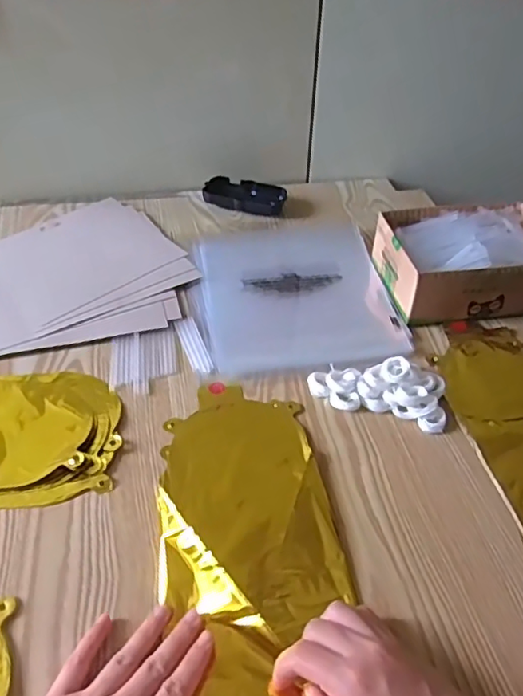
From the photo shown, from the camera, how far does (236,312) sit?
0.630m

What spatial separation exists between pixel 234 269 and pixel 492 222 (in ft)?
0.986

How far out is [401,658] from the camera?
0.347 m

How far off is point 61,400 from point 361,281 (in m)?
0.353

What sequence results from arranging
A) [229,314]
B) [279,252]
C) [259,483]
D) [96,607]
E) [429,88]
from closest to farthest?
[96,607] → [259,483] → [229,314] → [279,252] → [429,88]

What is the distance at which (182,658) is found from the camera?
0.372m

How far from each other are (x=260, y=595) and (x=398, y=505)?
13.7cm

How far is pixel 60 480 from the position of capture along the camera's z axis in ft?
1.577

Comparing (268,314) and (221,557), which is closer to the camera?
(221,557)

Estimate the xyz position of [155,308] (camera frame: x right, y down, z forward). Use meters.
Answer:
(-0.116, -0.043, 0.628)

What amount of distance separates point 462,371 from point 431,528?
18.1 centimetres

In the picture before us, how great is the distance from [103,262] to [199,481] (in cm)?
32.7

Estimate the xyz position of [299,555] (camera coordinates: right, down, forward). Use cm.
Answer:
(2.9, 15.7, 43.4)

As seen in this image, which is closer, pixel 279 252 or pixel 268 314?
pixel 268 314

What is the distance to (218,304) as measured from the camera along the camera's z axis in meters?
0.639

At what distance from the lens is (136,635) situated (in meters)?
0.386

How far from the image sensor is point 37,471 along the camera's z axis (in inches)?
19.02

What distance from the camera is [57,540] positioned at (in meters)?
0.445

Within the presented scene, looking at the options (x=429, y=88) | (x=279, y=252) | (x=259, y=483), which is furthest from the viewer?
(x=429, y=88)

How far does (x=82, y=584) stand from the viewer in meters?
0.422

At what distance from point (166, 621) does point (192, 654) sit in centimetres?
3.1

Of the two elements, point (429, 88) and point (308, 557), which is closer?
point (308, 557)

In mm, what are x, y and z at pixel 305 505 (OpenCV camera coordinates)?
(35, 127, 460)
